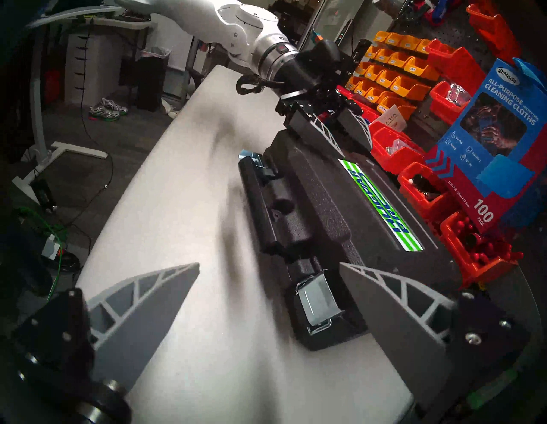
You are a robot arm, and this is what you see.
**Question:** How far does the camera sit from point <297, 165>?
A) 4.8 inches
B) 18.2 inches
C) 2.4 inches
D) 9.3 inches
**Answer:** D

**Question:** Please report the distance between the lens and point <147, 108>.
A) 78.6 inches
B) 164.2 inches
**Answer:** A

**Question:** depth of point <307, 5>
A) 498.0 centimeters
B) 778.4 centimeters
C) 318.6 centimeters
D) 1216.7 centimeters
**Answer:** C

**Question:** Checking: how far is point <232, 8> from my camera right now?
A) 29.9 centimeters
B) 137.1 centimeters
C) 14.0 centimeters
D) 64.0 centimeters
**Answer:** A

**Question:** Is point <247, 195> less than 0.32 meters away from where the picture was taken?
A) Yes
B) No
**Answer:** A

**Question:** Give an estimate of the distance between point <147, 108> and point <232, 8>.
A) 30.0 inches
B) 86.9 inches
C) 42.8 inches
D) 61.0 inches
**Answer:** B

